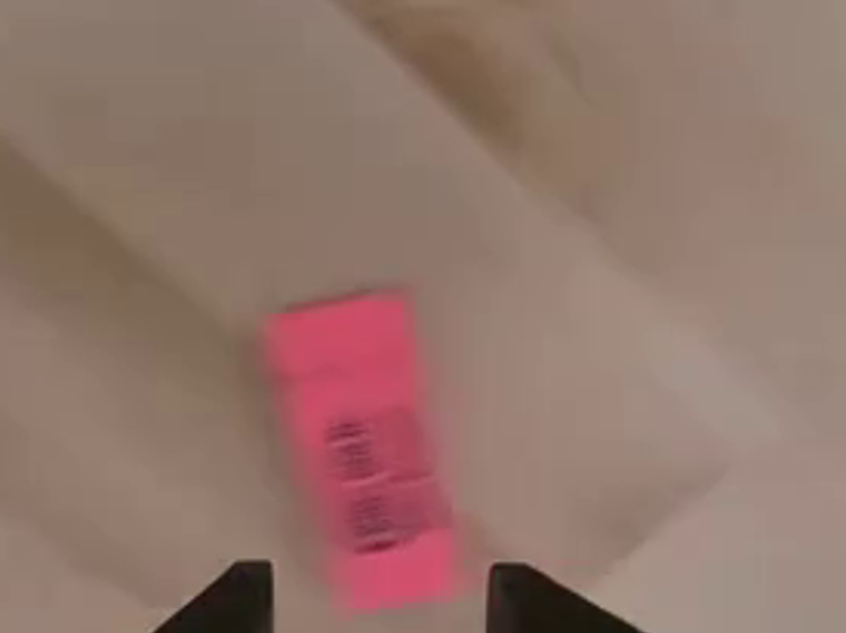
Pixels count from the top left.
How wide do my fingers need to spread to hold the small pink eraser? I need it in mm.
Approximately 20 mm
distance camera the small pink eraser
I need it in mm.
Approximately 143 mm
